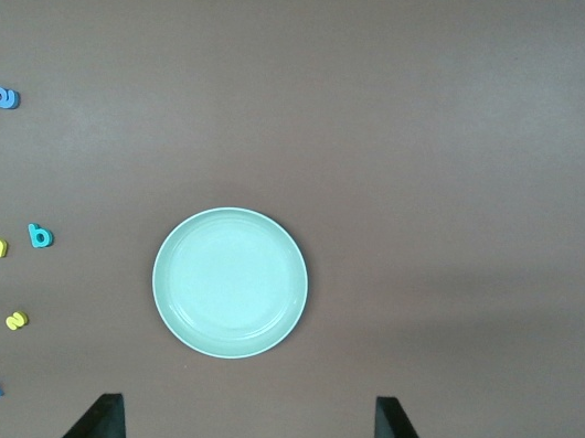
Before the grasp: does the blue plate fit within a 20 inches grip aperture? (Y/N)

Y

